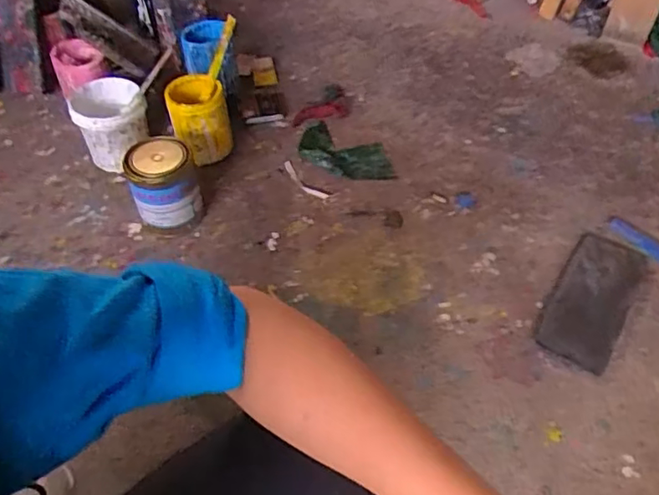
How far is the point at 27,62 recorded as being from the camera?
4.024 feet

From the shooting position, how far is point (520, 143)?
1.116 meters

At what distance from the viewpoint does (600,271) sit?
0.882 meters

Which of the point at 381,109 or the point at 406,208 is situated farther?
the point at 381,109

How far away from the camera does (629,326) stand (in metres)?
0.829

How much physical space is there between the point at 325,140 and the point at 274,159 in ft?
0.372

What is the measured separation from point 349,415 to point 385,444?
22 millimetres

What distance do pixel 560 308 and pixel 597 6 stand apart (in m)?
0.913

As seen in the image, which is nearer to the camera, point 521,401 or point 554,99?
point 521,401

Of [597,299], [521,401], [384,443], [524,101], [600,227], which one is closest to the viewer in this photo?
[384,443]

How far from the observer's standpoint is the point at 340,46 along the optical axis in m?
1.378

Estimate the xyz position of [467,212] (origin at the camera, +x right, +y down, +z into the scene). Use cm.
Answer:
(23.9, -6.0, 100.3)

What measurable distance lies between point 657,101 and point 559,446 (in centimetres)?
81.0

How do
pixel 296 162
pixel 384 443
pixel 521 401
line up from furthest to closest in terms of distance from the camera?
pixel 296 162, pixel 521 401, pixel 384 443

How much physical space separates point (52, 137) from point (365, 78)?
0.665 m

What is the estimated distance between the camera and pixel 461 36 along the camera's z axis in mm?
1392

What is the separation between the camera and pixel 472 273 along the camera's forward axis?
3.000 feet

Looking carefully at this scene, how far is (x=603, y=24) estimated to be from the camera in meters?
1.393

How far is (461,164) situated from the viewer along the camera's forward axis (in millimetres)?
1088

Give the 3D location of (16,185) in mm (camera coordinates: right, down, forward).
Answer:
(-603, -120, 1120)

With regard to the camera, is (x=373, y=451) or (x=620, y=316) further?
(x=620, y=316)

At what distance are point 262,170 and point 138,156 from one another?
25.0cm

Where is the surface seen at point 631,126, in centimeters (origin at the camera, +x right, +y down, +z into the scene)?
(58.5, -23.4, 112.6)
